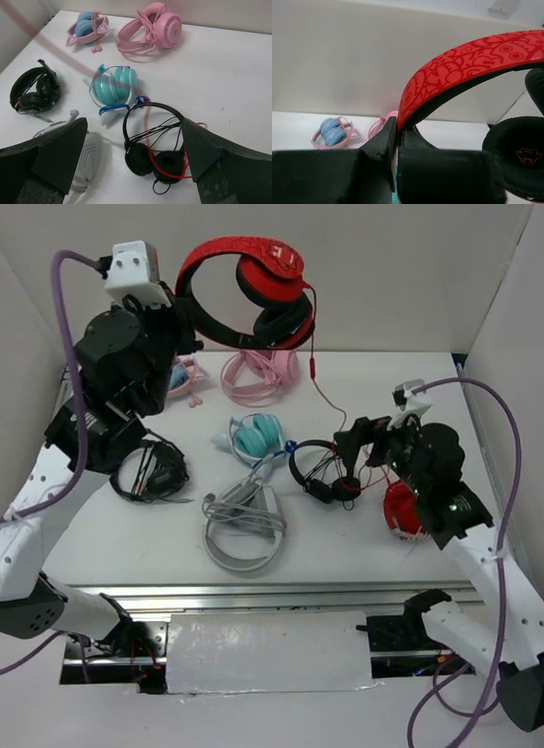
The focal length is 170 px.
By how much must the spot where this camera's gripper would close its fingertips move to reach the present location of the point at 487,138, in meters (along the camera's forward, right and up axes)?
(0.039, 0.096, -0.023)

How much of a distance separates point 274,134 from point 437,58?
776 mm

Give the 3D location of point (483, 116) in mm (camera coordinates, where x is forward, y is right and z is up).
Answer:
(931, 425, -71)

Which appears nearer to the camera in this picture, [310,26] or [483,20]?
[310,26]

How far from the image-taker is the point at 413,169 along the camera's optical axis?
1.24 inches

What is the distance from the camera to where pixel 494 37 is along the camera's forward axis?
0.296 feet

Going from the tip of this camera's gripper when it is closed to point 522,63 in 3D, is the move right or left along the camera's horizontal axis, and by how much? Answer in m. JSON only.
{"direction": "right", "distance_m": 0.057}

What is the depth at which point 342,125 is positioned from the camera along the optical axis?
672mm

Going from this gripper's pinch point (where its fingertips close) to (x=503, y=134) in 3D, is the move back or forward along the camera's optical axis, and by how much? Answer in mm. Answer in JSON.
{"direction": "forward", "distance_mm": 31}

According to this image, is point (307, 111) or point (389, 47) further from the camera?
point (307, 111)

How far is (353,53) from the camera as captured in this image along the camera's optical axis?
57.1 centimetres

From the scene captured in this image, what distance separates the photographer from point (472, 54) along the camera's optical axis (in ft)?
0.291

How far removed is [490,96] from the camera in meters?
0.813

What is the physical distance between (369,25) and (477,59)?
50.2cm

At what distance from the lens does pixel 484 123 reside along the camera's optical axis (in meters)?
0.978

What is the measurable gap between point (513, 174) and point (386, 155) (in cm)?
14.4

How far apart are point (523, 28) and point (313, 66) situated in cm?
75.2

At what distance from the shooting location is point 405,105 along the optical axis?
0.365ft

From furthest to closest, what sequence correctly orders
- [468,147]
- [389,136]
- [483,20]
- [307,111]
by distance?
[468,147] > [307,111] > [483,20] > [389,136]

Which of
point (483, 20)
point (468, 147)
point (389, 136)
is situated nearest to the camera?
point (389, 136)

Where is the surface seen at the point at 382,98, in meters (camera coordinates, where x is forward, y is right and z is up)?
(0.740, -0.112, 0.023)

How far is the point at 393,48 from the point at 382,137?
0.521 m

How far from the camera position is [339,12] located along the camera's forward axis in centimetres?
47.5

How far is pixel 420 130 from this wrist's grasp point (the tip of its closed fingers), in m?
0.691

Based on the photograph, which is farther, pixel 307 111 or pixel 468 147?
pixel 468 147

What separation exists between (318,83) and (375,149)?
66.0 cm

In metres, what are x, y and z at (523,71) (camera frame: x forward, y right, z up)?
(0.720, 0.505, 0.137)
